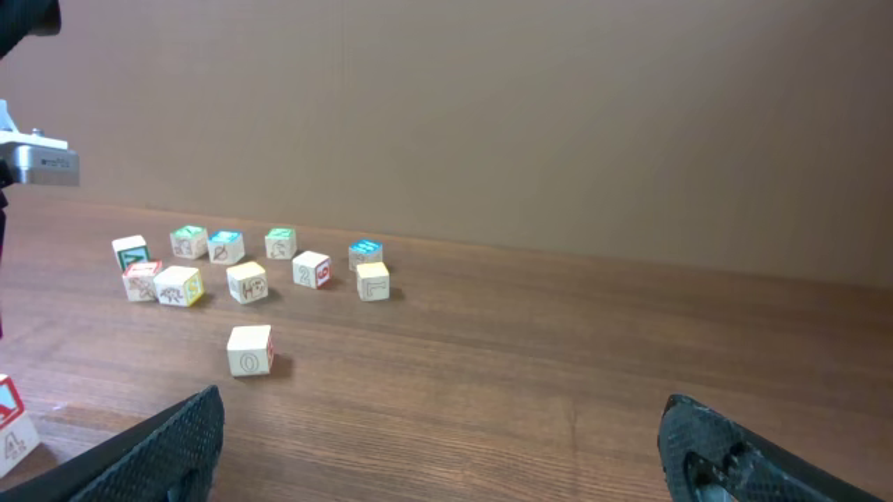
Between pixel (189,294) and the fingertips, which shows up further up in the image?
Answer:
Pixel (189,294).
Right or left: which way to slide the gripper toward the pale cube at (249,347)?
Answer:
Left.
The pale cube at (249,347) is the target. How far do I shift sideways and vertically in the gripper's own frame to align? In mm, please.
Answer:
155 millimetres left, then 149 millimetres down.
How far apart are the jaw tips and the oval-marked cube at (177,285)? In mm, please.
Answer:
438 millimetres.
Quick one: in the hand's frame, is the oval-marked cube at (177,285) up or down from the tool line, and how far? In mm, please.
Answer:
146 millimetres down.
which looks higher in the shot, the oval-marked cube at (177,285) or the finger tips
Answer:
The oval-marked cube at (177,285).
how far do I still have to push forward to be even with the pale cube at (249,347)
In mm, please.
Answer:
221 millimetres.
